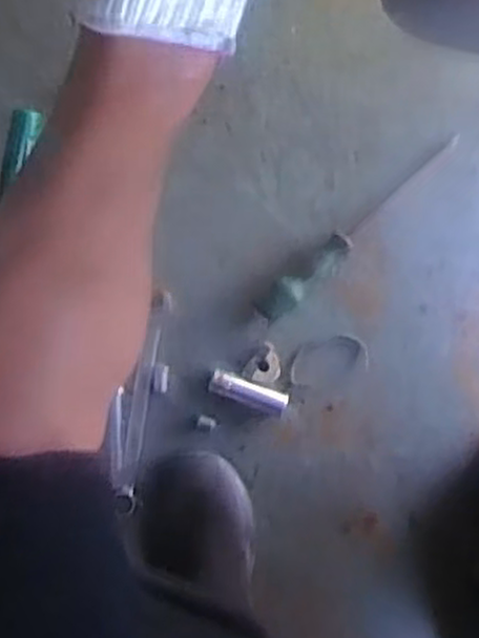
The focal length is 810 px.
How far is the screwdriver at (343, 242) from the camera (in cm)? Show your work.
Opposite edges: (259, 319), (457, 135)
Real span across the view ≈ 25.9 cm
Span in the image = sqrt((457 - 259)^2 + (319 - 135)^2) = 270 px
Depth = focal length * real span / span in the image = 810 * 25.9 / 270 = 77.7 cm
